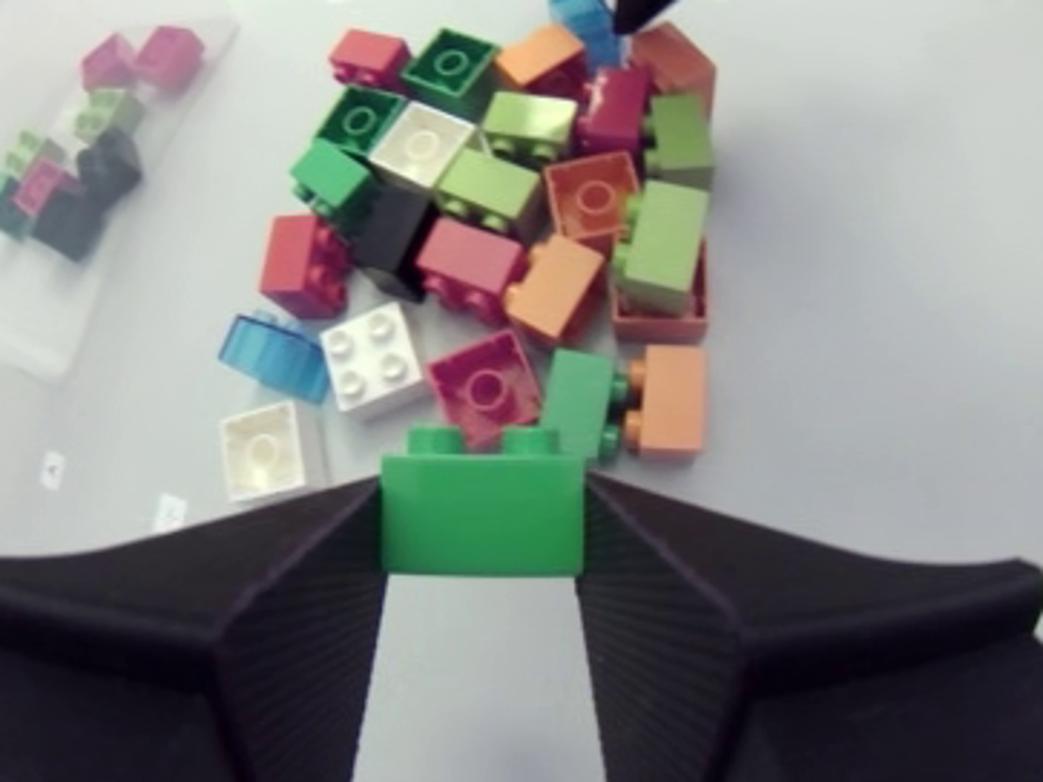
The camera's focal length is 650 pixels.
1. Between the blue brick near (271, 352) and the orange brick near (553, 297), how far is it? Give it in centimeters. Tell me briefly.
Roughly 10.0 centimeters.
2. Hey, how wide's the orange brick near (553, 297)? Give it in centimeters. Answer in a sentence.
That'd be about 2.2 centimeters.
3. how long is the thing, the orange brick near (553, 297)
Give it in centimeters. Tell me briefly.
Estimated 3.3 centimeters.
